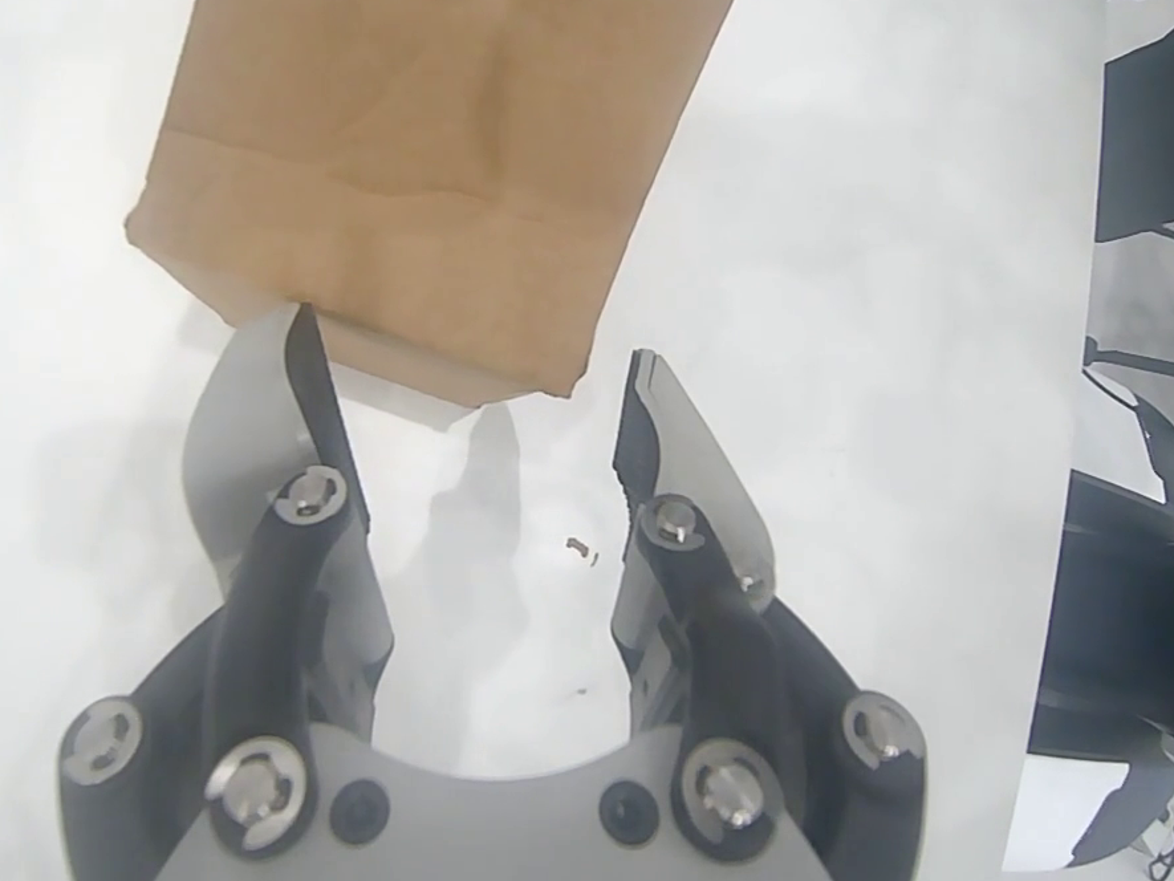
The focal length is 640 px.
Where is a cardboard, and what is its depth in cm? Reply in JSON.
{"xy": [442, 59], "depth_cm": 10.7}
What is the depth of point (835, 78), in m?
0.25
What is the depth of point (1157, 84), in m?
0.50
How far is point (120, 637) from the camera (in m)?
0.17
